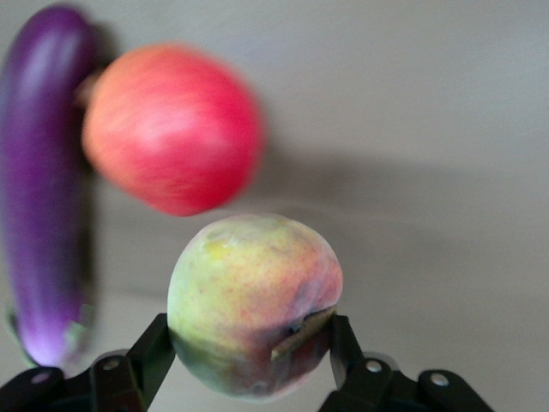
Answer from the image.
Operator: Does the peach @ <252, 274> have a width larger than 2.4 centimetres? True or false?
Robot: true
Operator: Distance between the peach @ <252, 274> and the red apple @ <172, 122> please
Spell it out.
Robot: seven centimetres
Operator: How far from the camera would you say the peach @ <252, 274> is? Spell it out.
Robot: twelve centimetres
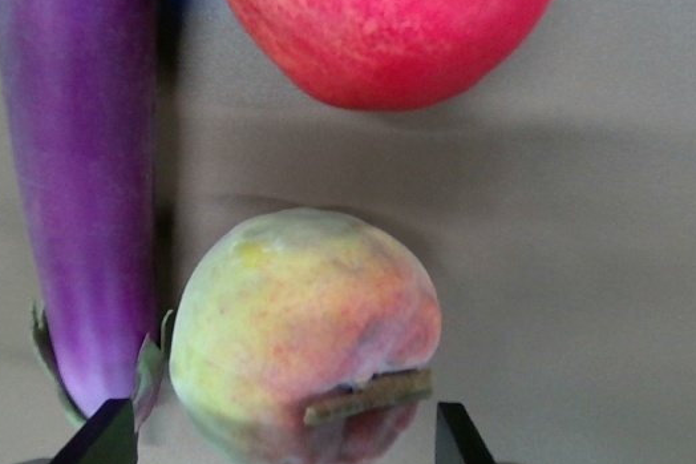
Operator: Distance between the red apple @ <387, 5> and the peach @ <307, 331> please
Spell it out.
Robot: seven centimetres
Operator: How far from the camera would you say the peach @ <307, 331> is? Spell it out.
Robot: thirteen centimetres
